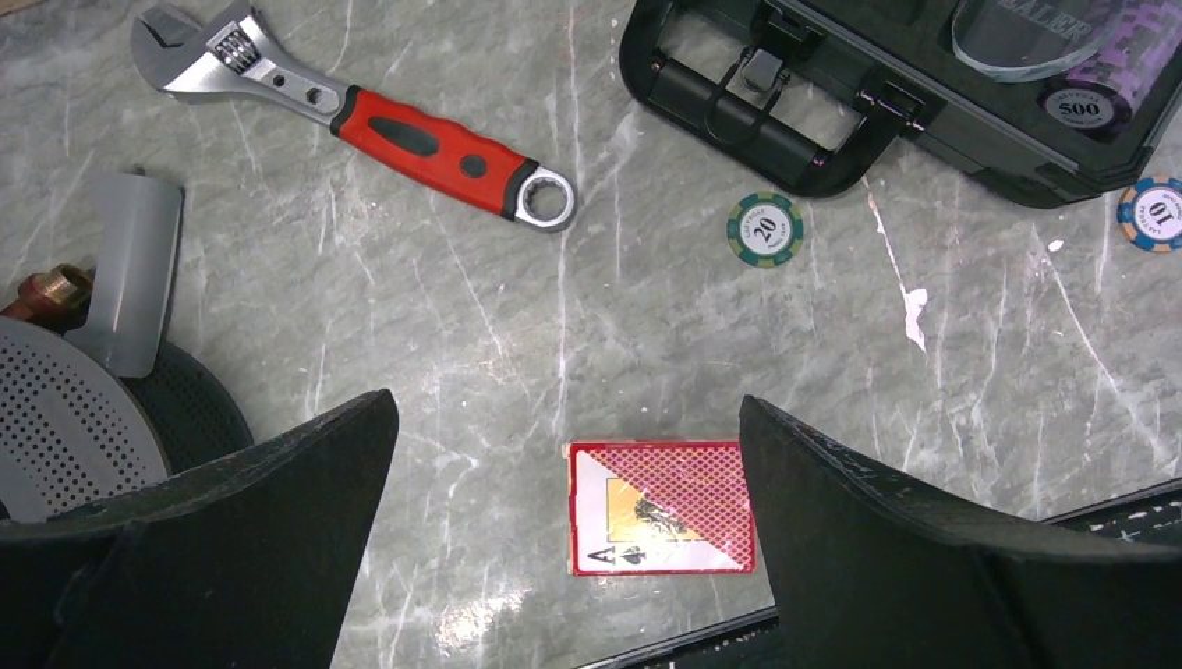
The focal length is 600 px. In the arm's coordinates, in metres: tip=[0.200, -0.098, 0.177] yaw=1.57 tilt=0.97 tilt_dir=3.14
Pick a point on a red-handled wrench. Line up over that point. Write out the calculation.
Red-handled wrench: at (202, 63)
Where the gripper would land: (577, 398)
Offset right in the picture ~ -0.200 m
Offset up in the picture ~ 0.174 m
Picture right, in the arm's axes = (cos(yaw), sin(yaw)) = (cos(1.57), sin(1.57)) = (0.001, 1.000)
Picture up, in the arm's axes = (-sin(yaw), cos(yaw)) = (-1.000, 0.001)
Move = offset right * picture right + offset up * picture up = -0.200 * (0.001, 1.000) + 0.174 * (-1.000, 0.001) = (-0.174, -0.200) m
New position = tip + move = (0.200, -0.098) + (-0.174, -0.200) = (0.026, -0.298) m
Length of the move = sqrt((-0.174)**2 + (-0.200)**2) = 0.265 m
Already lined up (within 0.02 m)? 0.265 >= 0.02, so no
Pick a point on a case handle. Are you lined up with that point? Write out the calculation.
Case handle: at (810, 170)
Where the gripper would land: (577, 398)
Offset right in the picture ~ 0.115 m
Offset up in the picture ~ 0.115 m
Picture right, in the arm's axes = (cos(yaw), sin(yaw)) = (cos(1.57), sin(1.57)) = (0.001, 1.000)
Picture up, in the arm's axes = (-sin(yaw), cos(yaw)) = (-1.000, 0.001)
Move = offset right * picture right + offset up * picture up = 0.115 * (0.001, 1.000) + 0.115 * (-1.000, 0.001) = (-0.115, 0.115) m
New position = tip + move = (0.200, -0.098) + (-0.115, 0.115) = (0.085, 0.017) m
Length of the move = sqrt((-0.115)**2 + 0.115**2) = 0.163 m
Lined up (within 0.02 m)? 0.163 >= 0.02, so no
